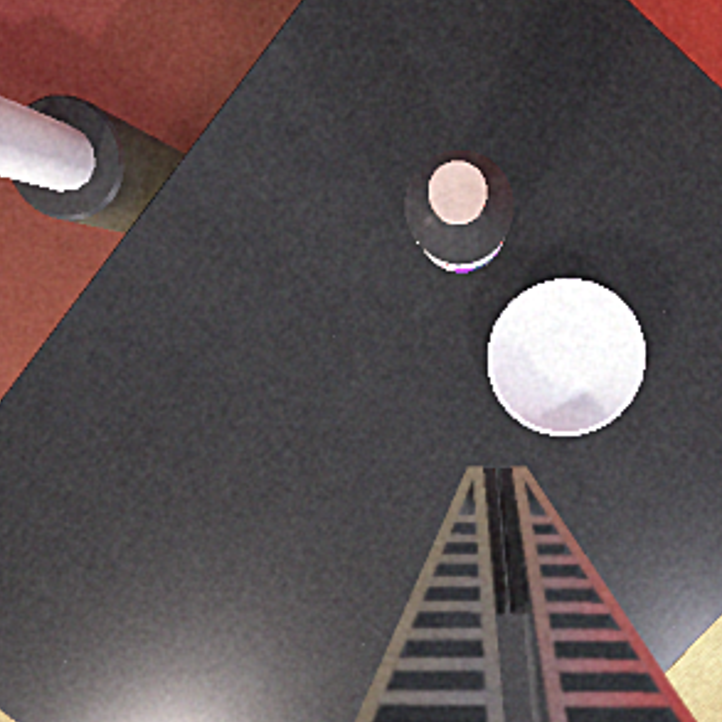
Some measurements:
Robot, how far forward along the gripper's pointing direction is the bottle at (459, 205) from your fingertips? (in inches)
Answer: roughly 10.6 in
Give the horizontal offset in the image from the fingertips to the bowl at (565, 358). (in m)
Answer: 0.082 m right
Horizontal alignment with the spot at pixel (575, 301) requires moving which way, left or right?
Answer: right
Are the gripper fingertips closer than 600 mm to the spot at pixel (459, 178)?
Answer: yes
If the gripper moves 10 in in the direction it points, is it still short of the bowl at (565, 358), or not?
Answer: yes
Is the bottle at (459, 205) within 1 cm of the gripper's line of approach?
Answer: no
